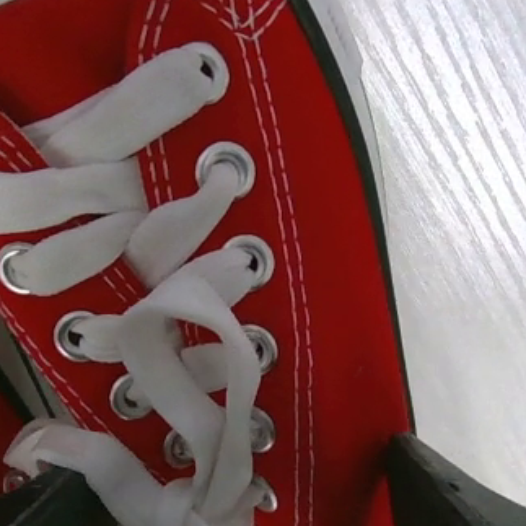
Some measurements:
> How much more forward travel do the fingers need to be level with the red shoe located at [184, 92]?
Approx. 0.017m
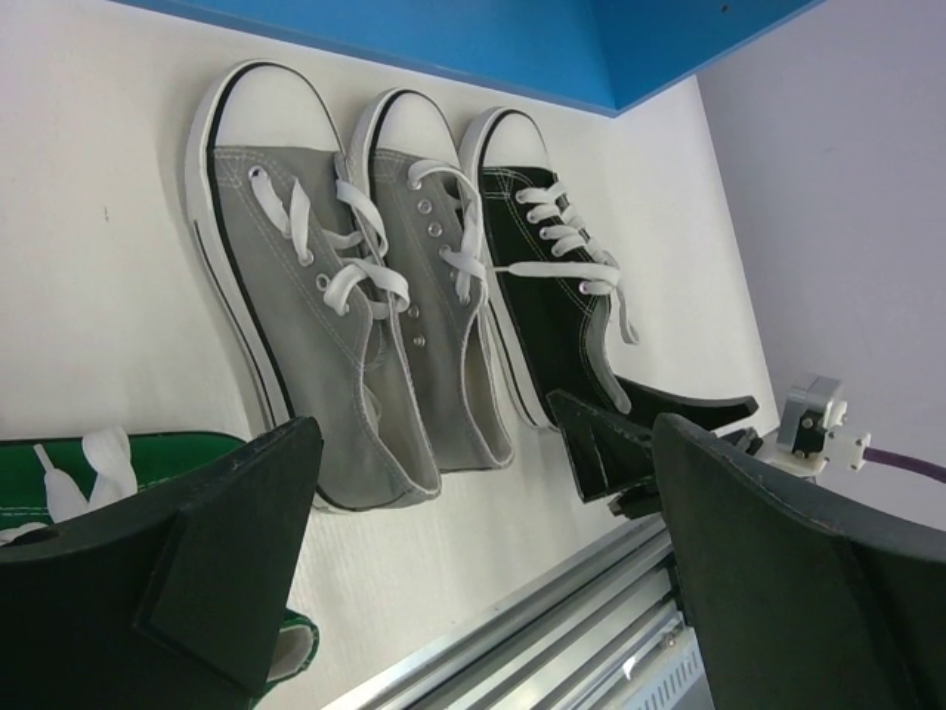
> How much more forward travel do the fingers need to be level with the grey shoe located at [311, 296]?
Approx. 0.126m
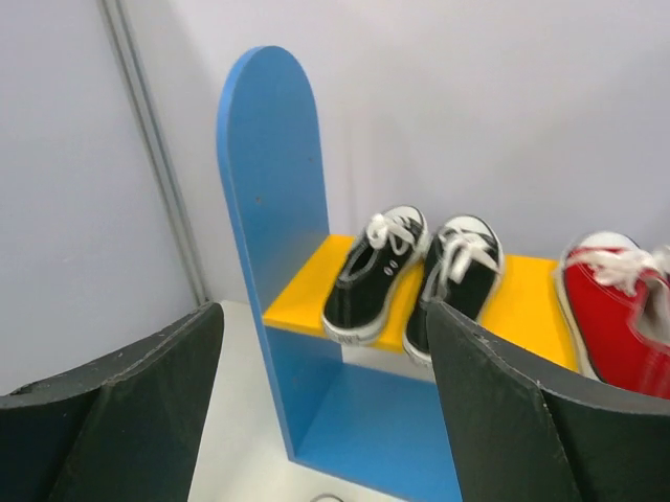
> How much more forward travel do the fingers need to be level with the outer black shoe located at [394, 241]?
Approx. 0.219m
